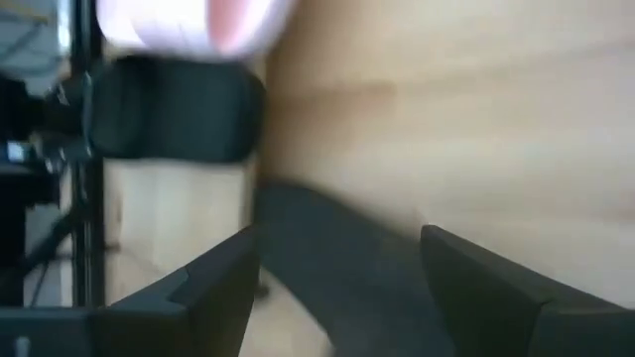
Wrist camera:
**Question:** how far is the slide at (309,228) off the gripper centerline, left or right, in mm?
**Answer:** left by 17

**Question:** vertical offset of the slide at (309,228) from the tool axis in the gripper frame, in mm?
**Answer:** down by 72

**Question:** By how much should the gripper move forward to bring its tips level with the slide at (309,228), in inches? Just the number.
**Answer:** 5.3

